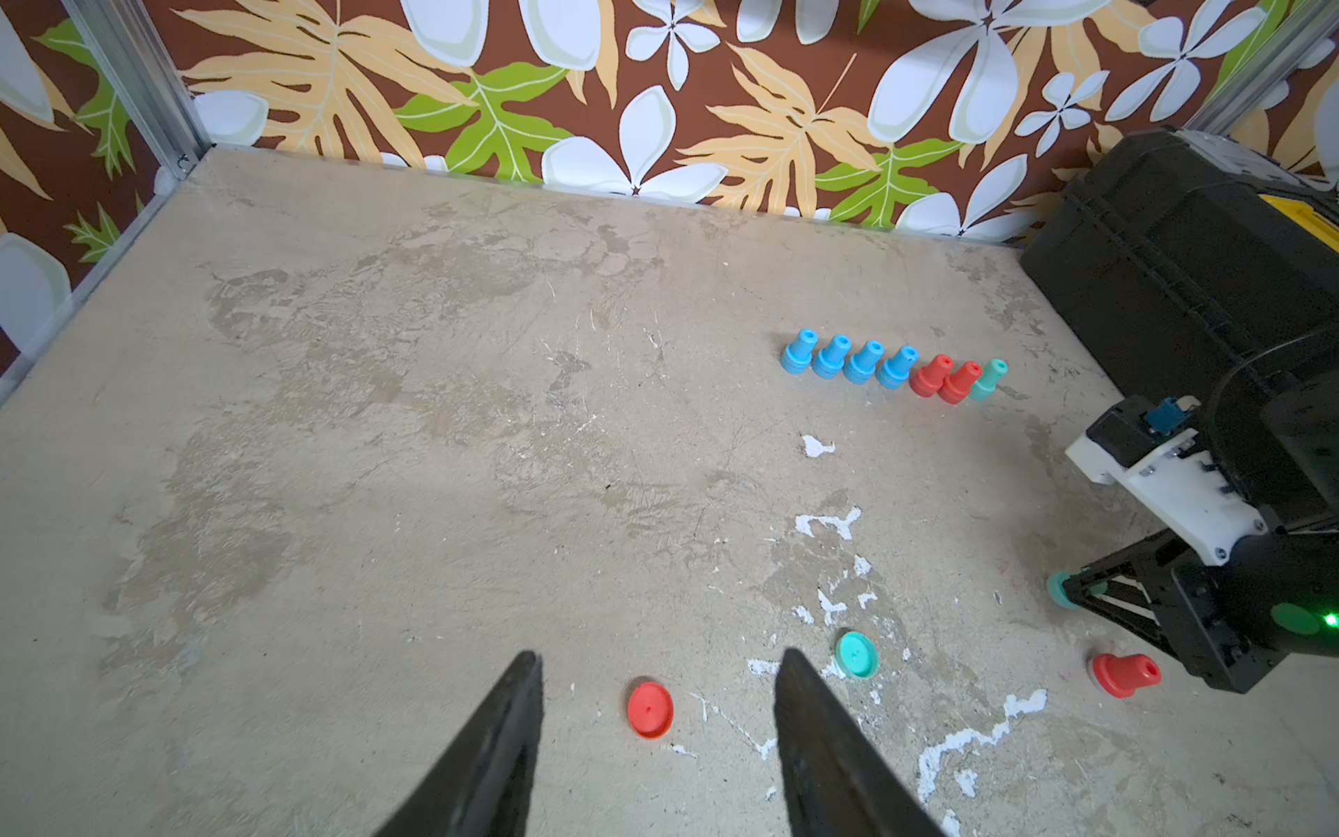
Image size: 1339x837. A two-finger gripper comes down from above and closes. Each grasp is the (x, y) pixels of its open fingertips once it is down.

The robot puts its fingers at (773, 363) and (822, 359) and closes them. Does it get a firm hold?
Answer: No

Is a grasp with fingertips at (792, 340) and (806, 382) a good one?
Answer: Yes

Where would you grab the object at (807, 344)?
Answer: [[787, 340], [800, 381]]

